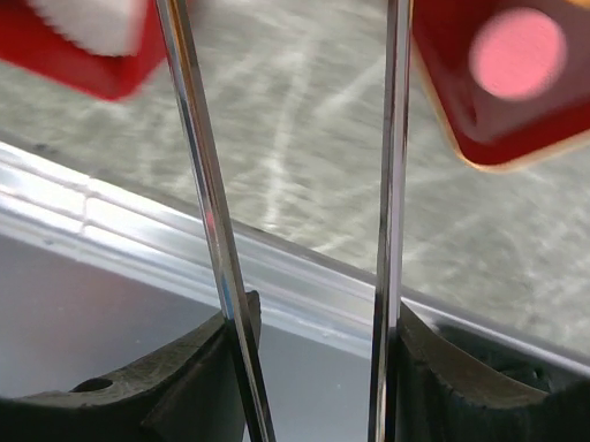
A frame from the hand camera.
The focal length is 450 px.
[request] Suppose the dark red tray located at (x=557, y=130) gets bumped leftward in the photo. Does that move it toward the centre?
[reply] Yes
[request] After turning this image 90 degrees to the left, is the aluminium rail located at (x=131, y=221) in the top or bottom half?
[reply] Bottom
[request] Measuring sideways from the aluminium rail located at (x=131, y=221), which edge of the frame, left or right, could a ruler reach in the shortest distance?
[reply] Left
